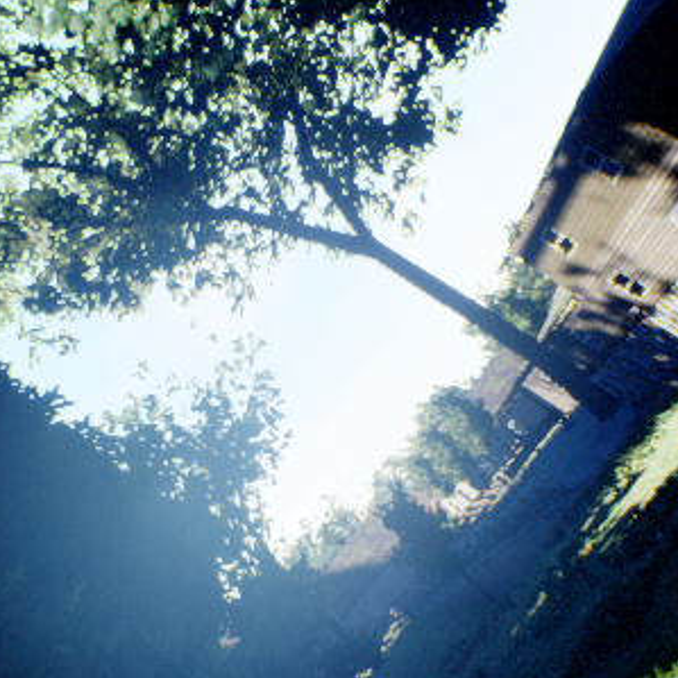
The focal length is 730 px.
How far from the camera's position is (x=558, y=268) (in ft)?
114

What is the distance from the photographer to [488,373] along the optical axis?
7787 cm

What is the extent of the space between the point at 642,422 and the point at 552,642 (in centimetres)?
833

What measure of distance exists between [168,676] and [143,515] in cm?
567

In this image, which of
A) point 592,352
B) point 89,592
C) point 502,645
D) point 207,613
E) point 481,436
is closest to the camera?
point 502,645

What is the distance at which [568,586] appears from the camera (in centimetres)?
1060

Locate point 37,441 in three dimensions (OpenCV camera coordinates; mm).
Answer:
(-11145, 3846, 25587)

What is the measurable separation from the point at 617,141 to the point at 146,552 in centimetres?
2261

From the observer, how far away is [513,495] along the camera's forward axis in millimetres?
17466

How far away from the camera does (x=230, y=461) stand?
36.6 m

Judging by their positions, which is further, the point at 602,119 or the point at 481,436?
the point at 481,436

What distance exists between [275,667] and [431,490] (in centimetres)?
3824

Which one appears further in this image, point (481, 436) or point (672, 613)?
point (481, 436)

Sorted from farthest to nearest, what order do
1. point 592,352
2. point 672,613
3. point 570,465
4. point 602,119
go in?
1. point 592,352
2. point 602,119
3. point 570,465
4. point 672,613

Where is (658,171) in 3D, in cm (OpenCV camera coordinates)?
(1126, -575, 2774)

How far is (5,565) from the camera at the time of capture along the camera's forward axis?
22819 millimetres

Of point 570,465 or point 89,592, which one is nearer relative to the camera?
point 570,465

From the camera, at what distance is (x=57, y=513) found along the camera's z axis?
82.1 feet

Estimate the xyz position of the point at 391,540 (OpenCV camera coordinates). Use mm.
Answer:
(4597, 18908, 65780)

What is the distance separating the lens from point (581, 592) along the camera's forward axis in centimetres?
959

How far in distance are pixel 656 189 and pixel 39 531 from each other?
2602 centimetres

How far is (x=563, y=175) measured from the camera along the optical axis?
30.7m

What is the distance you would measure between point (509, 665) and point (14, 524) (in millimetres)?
20864
